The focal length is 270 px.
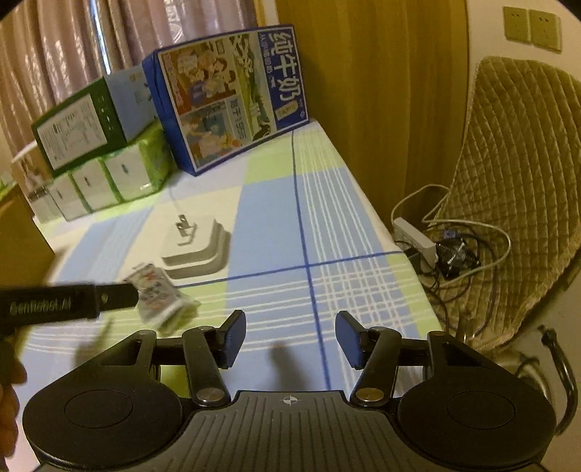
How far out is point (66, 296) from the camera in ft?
0.341

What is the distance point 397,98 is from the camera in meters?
0.564

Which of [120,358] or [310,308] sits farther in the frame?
[310,308]

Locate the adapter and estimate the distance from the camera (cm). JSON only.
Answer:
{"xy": [198, 250], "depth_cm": 24.7}

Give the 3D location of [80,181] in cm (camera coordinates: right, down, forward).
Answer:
(-37.8, -12.7, 37.6)

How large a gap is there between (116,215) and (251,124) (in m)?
0.290

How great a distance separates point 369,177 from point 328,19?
0.433 m

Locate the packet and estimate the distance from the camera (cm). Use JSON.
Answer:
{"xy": [159, 301], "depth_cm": 21.9}

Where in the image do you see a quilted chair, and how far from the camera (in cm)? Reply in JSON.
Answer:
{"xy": [515, 189], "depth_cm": 42.1}

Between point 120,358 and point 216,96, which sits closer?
point 120,358

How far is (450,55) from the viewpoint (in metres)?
0.479

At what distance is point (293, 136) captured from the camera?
1.623ft

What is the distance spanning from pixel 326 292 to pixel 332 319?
2.7cm

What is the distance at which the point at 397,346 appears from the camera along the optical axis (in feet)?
0.266

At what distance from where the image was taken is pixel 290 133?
0.510m

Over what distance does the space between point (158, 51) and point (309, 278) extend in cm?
38.1

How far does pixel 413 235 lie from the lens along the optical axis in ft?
2.002

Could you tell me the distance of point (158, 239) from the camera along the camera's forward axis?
31.9 cm

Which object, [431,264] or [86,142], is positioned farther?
[431,264]

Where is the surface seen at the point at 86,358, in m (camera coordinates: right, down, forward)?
(-0.202, 0.107, 0.200)
